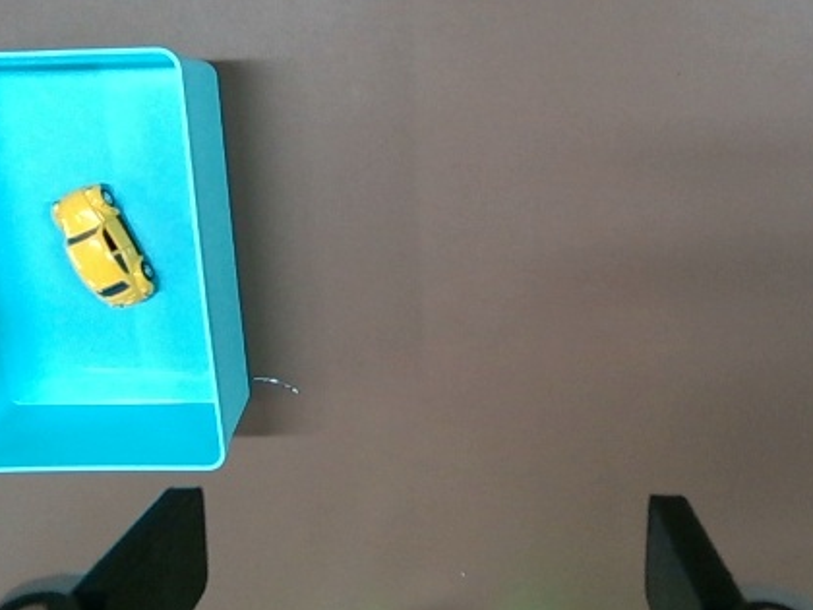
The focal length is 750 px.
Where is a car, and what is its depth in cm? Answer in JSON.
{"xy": [105, 254], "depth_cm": 61.2}
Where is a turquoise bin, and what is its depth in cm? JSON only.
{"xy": [31, 376], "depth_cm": 67.9}
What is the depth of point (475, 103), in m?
0.61
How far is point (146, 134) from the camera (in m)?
0.62
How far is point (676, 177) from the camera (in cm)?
63.0
